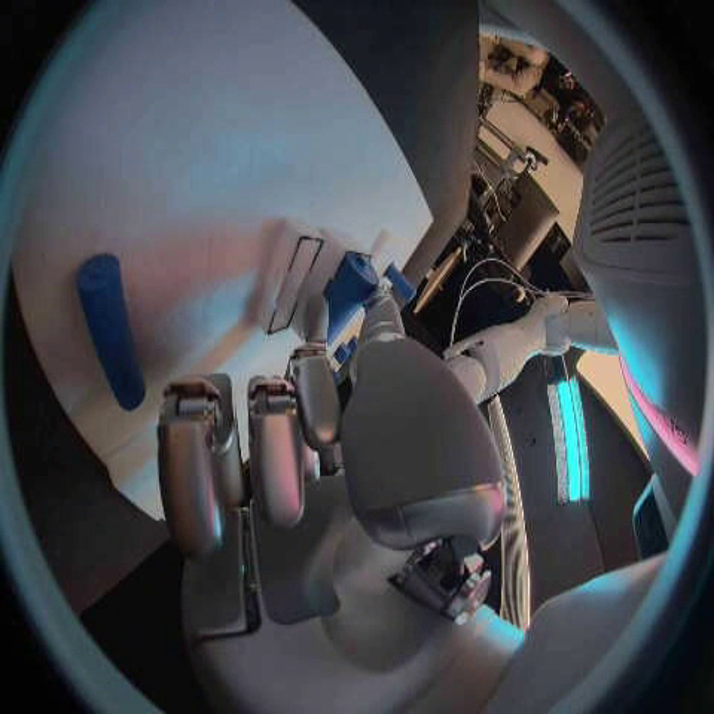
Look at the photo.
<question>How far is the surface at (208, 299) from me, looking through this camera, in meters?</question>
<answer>~0.077 meters.</answer>
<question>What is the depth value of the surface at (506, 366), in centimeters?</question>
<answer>~33.8 centimeters.</answer>
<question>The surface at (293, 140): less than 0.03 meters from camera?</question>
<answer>No.</answer>
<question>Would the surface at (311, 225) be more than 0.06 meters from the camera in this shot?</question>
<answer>Yes.</answer>
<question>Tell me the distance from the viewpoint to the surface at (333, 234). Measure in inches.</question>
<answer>~4.7 inches.</answer>
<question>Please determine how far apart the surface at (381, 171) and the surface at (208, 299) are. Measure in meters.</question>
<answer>~0.119 meters.</answer>
